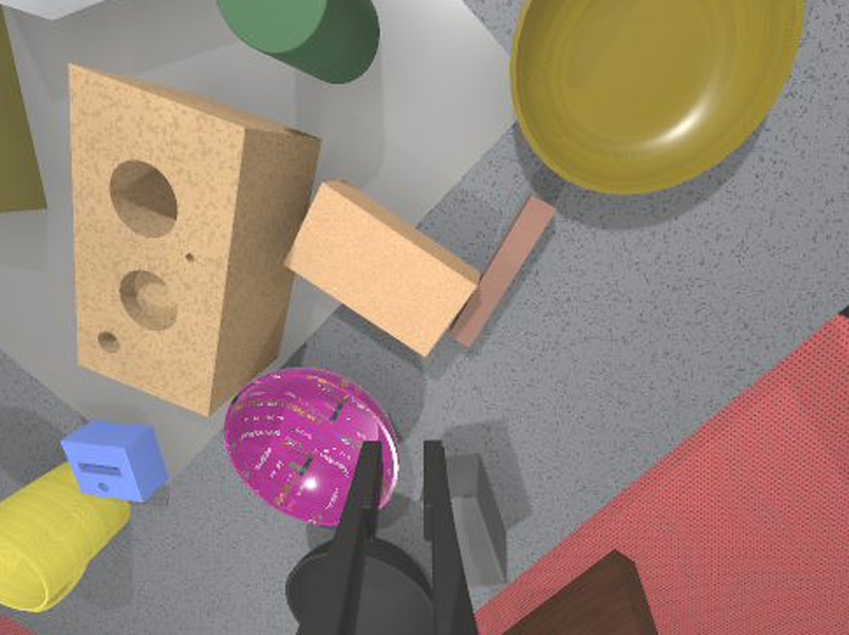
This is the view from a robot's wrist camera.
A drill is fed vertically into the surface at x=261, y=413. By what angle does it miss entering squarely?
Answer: 48 degrees.
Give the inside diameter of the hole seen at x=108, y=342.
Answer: 0.5 inches.
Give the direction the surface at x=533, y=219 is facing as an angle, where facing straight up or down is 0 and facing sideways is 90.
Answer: 1 degree.
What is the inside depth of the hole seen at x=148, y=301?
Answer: 0.4 inches.
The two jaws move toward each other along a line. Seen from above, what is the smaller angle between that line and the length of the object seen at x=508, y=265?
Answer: 62 degrees.
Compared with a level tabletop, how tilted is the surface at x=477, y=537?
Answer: 0 degrees.
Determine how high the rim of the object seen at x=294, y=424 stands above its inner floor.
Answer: 1.4 inches.
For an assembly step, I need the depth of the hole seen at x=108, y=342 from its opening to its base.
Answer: 0.3 inches.
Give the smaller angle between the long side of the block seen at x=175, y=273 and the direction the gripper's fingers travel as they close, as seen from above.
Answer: 71 degrees.
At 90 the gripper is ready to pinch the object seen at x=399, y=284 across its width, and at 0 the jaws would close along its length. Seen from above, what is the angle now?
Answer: 33 degrees.
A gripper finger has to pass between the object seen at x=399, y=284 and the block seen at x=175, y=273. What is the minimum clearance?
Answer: 0.2 inches.
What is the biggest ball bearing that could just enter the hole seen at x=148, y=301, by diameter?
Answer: 1.3 inches.
